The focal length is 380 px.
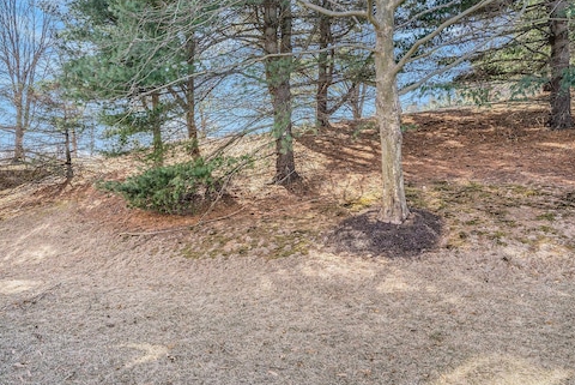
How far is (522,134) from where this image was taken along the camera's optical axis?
329 inches

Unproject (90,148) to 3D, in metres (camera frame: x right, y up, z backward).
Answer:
(-4.72, 1.06, -8.73)

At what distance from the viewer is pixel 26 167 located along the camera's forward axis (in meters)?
9.21

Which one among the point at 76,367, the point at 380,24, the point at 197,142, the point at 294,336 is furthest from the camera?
the point at 197,142

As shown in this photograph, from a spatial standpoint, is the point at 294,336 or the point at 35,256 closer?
the point at 294,336

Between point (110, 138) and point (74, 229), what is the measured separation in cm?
214

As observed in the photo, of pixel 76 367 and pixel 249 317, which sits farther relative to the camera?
pixel 249 317

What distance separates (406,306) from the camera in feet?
11.2

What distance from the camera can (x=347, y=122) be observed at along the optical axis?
34.7 feet

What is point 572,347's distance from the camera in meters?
2.67

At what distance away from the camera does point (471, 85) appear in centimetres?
700

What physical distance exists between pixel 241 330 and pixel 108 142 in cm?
452

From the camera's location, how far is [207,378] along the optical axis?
2386 millimetres

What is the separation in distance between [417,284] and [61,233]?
6.36 meters

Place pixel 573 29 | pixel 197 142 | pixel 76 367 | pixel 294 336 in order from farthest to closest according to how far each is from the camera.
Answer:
pixel 573 29 > pixel 197 142 > pixel 294 336 > pixel 76 367

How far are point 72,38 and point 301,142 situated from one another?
5.13 m

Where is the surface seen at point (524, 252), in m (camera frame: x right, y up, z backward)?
(2.49, -0.63, -4.20)

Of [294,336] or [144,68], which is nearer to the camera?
[294,336]

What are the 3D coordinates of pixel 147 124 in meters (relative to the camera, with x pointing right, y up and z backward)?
(-2.20, 1.07, -5.80)

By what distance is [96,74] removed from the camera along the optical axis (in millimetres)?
4661

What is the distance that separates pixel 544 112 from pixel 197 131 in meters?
8.24

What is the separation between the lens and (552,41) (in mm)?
7781

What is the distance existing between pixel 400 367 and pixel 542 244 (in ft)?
9.07
